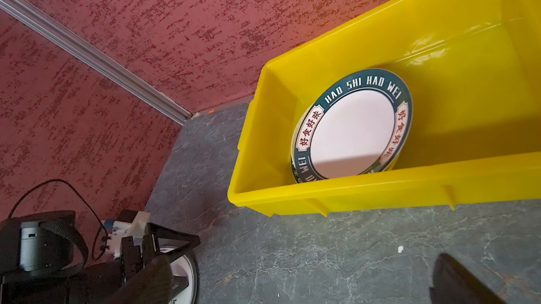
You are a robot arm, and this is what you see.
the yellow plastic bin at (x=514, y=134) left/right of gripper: right
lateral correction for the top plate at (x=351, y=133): right
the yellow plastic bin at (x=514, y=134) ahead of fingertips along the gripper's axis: 0.182 m
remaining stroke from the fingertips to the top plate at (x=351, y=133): 0.255 m
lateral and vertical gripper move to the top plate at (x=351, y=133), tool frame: right: 0.070 m; down: 0.085 m
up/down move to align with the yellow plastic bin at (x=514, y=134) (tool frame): down: 0.046 m
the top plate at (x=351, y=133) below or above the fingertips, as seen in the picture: above
